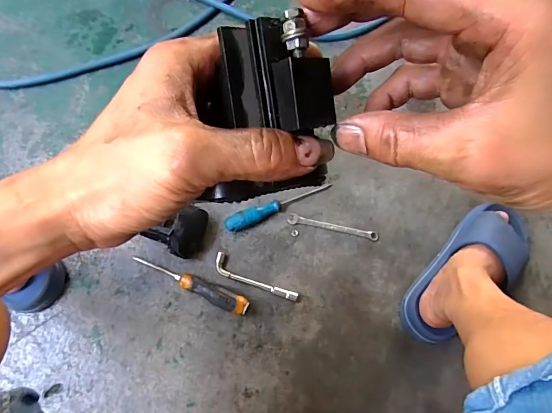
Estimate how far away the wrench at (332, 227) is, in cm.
66.6
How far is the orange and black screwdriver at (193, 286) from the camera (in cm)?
61.3
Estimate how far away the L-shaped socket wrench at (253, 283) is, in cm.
62.5
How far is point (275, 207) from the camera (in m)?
0.656
